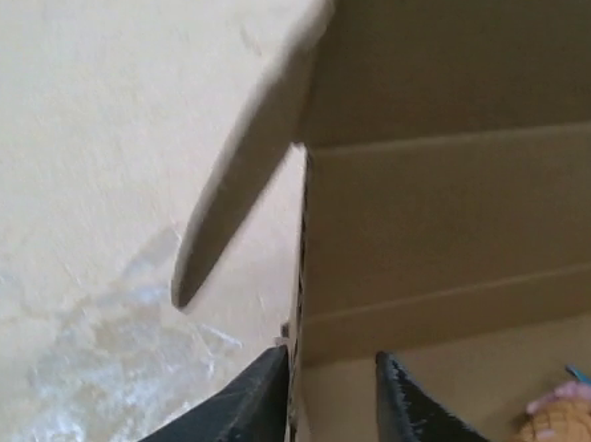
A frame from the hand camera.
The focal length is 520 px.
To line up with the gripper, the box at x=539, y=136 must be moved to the left in this image.
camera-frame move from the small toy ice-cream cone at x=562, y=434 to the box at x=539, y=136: 1.5 inches left, 3.6 inches up and 3.2 inches back
